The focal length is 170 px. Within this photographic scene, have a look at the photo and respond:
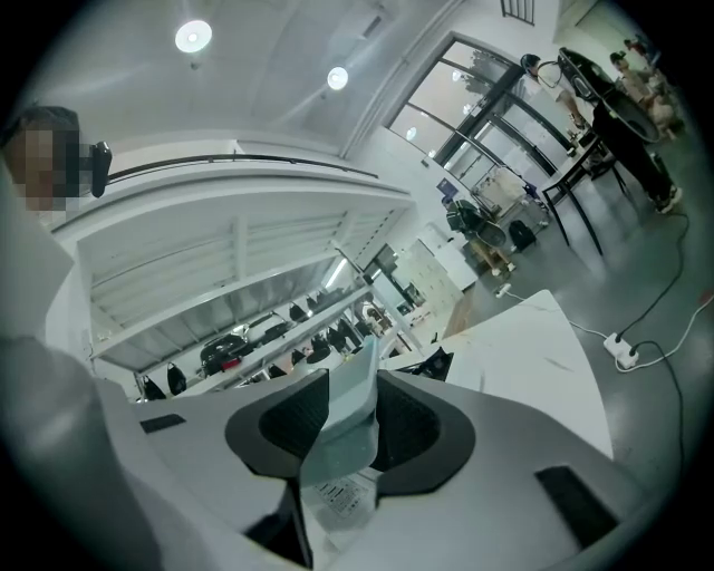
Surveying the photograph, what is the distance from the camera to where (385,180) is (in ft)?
12.88

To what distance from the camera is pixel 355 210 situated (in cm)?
282.4

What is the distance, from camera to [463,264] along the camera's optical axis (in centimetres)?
314.2

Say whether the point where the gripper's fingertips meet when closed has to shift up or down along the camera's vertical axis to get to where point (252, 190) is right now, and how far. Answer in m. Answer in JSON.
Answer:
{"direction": "up", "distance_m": 0.908}

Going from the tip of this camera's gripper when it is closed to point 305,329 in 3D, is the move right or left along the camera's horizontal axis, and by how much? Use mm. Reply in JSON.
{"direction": "left", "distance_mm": 299}

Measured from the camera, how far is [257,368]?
3.637 feet

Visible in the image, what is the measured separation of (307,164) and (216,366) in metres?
3.21

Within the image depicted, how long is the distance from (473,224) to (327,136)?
426.2 cm

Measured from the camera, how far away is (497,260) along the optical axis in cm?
262.2

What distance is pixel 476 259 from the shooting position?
306.1cm

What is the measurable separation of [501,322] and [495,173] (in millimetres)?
4000

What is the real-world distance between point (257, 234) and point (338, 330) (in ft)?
5.21

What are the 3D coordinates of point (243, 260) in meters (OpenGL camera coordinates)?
(-1.394, 0.309, -1.873)

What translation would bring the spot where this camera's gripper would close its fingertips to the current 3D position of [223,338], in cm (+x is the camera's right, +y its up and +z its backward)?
(-74.3, -25.1, -68.7)

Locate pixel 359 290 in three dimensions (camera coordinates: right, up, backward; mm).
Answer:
(35, -45, -1389)

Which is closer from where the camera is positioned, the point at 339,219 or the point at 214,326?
the point at 214,326

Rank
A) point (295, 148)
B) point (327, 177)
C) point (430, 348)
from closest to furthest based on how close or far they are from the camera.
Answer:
point (430, 348) < point (327, 177) < point (295, 148)

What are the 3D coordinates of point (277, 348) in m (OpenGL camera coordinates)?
(-0.428, -0.347, -0.844)

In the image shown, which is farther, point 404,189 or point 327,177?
point 404,189

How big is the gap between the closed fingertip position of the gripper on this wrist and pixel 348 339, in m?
1.79

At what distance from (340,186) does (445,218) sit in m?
2.58

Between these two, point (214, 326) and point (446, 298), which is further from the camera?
point (446, 298)

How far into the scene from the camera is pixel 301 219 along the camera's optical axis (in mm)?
2320

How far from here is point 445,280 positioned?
345.1cm

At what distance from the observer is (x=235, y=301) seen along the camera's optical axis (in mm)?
1013

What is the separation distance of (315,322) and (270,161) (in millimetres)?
2636

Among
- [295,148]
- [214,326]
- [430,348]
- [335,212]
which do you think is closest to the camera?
[430,348]
